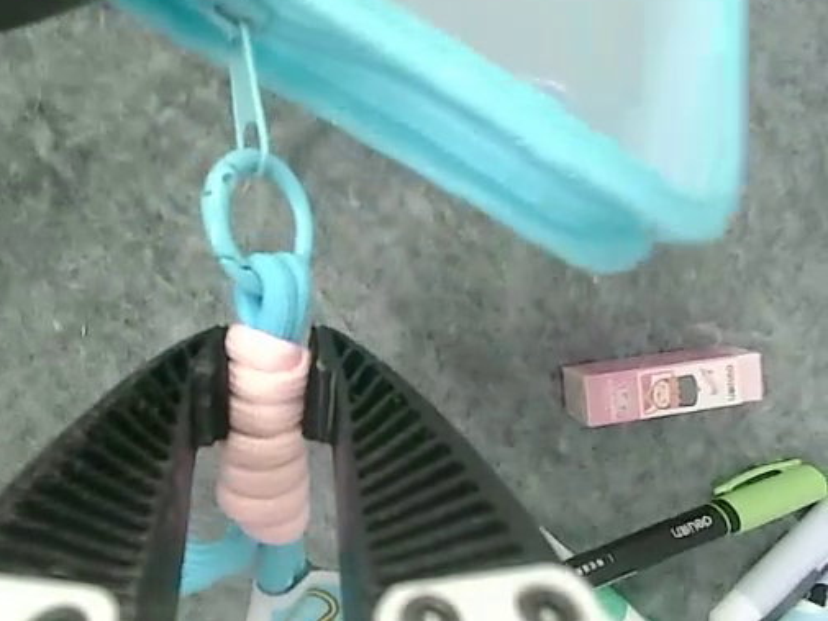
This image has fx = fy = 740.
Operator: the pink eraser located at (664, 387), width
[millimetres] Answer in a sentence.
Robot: The width across the pink eraser located at (664, 387) works out to 20 mm.
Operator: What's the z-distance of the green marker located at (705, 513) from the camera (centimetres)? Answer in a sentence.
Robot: The distance between the lens and the green marker located at (705, 513) is 23.2 cm.
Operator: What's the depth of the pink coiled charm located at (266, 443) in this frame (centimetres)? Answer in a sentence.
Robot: The z-distance from the camera to the pink coiled charm located at (266, 443) is 12.5 cm.
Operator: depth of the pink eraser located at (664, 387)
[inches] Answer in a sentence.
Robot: The depth of the pink eraser located at (664, 387) is 9.0 in.
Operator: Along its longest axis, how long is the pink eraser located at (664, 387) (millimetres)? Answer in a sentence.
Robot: Measured end to end, the pink eraser located at (664, 387) is approximately 62 mm.
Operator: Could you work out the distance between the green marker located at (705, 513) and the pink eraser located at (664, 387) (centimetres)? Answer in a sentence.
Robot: A straight line from the green marker located at (705, 513) to the pink eraser located at (664, 387) would be 4.3 cm long.
